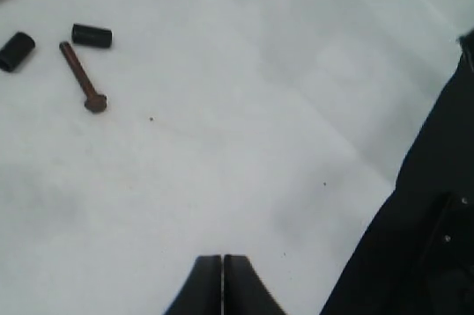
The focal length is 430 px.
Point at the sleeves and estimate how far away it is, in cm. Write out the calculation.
Pixel: (14, 50)
Endpoints: (0, 68), (28, 36)
Span in pixels = sqrt((28 - 0)^2 + (68 - 36)^2) = 43 px
Actual span: about 3.6 cm
Depth = focal length * actual span / span in pixels = 430 * 3.6 / 43 = 36.0 cm
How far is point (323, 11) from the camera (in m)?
0.585
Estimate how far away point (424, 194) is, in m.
0.551
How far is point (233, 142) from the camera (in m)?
0.446
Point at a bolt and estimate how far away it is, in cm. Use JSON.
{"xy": [82, 77], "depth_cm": 38.6}
